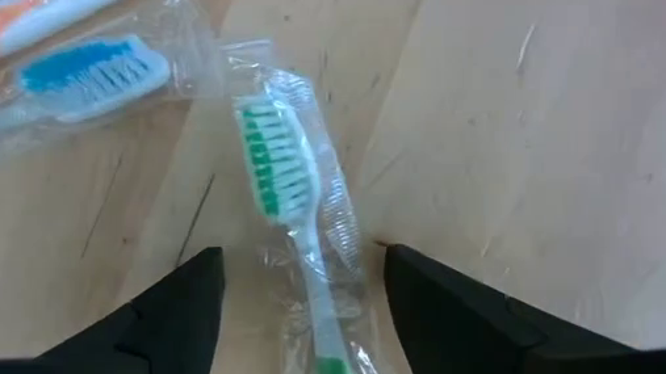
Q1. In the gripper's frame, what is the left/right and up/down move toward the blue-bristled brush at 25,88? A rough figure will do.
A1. 6cm to the left; 4cm up

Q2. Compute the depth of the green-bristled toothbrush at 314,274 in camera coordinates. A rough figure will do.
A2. 10cm

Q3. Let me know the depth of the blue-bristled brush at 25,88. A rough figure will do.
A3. 9cm

